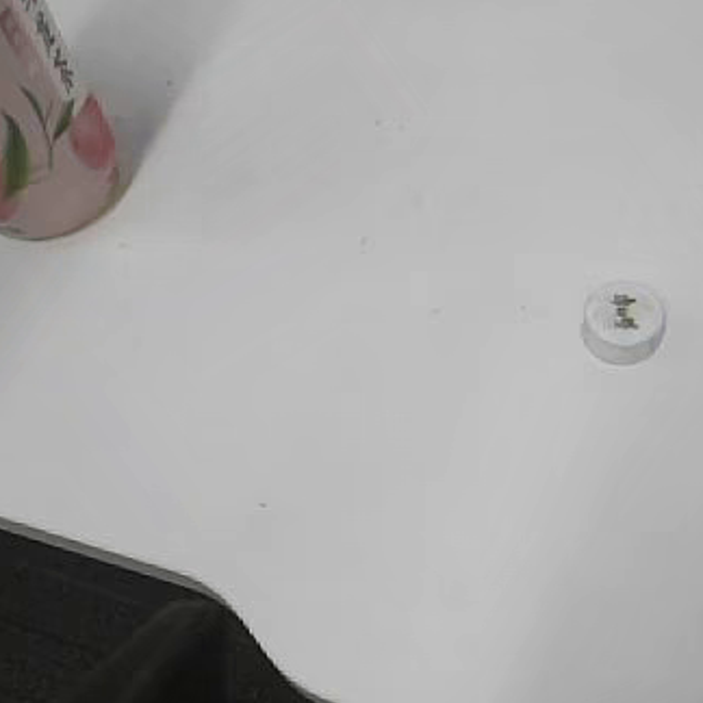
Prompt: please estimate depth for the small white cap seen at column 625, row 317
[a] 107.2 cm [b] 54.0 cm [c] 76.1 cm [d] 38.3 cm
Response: [d]

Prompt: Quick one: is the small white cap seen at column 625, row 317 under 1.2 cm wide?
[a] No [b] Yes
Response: [a]

